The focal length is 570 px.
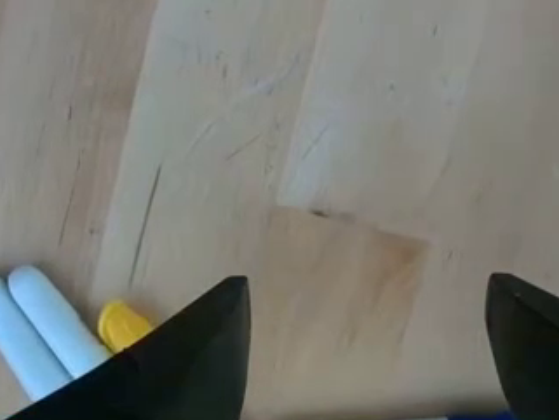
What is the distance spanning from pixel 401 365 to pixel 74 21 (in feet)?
0.439

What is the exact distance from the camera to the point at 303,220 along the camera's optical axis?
0.157 meters

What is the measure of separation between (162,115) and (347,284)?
70 millimetres

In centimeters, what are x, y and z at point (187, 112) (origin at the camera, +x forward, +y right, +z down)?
(16.2, -2.5, -2.7)

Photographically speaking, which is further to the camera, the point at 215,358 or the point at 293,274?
the point at 293,274

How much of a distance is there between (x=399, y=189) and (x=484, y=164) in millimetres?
24

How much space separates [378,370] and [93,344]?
0.266ft

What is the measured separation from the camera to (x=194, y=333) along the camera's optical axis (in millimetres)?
81

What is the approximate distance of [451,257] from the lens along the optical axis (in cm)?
15.0

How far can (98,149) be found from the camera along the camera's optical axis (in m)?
0.167

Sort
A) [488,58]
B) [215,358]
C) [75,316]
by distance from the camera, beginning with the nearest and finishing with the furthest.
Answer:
[215,358], [488,58], [75,316]

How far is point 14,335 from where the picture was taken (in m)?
0.166

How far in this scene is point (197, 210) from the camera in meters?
0.162

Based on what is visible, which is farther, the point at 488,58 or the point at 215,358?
the point at 488,58

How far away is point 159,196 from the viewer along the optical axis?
0.539ft

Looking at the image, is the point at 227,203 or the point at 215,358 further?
the point at 227,203

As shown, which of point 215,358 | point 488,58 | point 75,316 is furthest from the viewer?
point 75,316

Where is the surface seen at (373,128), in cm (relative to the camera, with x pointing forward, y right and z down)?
(15.2, 2.6, -2.2)

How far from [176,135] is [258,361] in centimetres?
6.8

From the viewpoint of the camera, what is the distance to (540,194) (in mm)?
145

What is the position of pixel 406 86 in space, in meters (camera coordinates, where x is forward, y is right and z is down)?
(0.150, 0.034, -0.033)

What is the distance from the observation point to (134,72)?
0.537 ft
